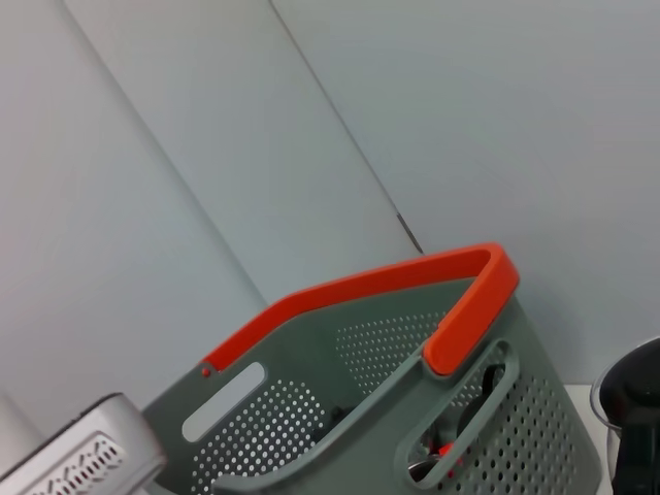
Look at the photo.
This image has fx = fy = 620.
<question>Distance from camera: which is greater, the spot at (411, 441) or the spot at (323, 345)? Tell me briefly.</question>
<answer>The spot at (323, 345), it's more distant.</answer>
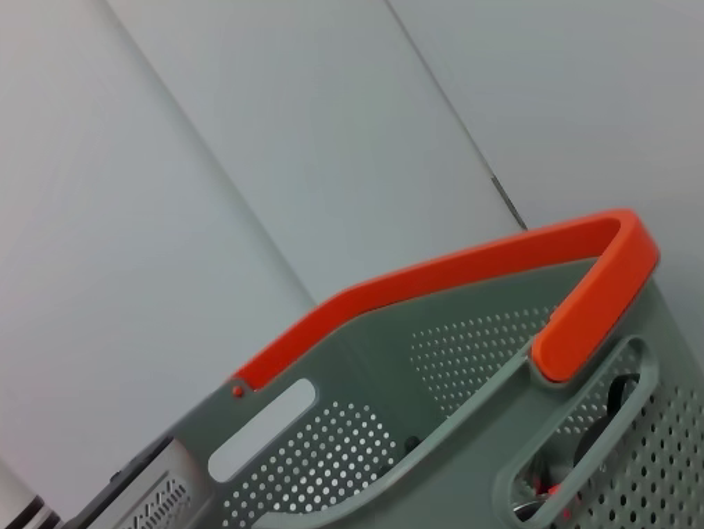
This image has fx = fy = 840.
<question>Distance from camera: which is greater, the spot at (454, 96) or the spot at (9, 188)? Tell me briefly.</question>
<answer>The spot at (9, 188), it's more distant.</answer>
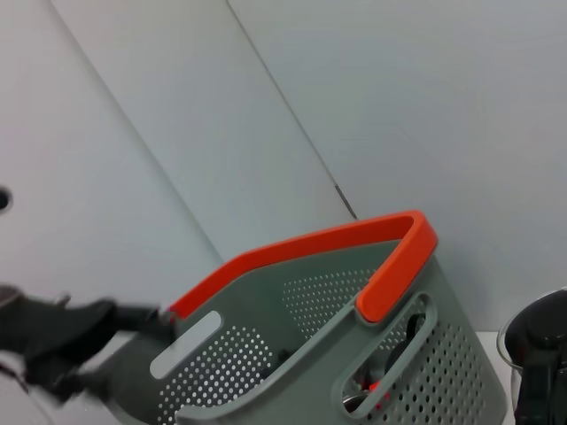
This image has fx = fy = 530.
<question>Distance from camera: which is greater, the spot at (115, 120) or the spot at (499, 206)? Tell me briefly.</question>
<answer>The spot at (115, 120), it's more distant.</answer>
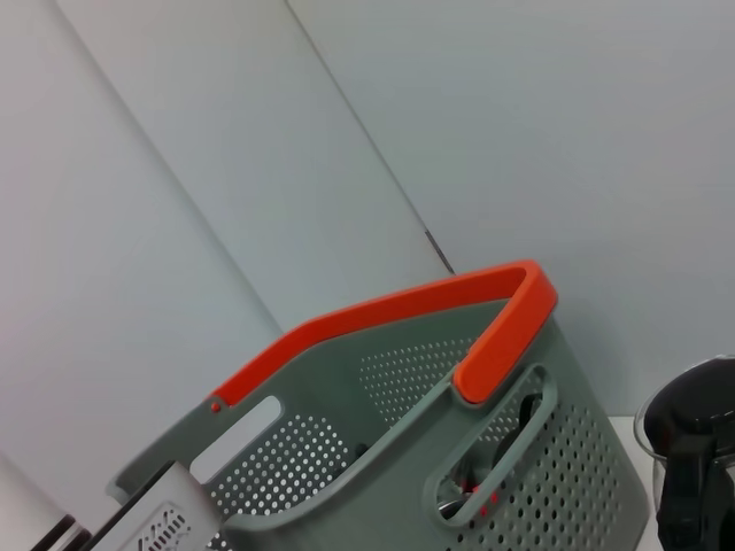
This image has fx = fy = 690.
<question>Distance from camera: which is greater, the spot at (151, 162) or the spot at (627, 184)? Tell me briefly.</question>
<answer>The spot at (151, 162), it's more distant.</answer>
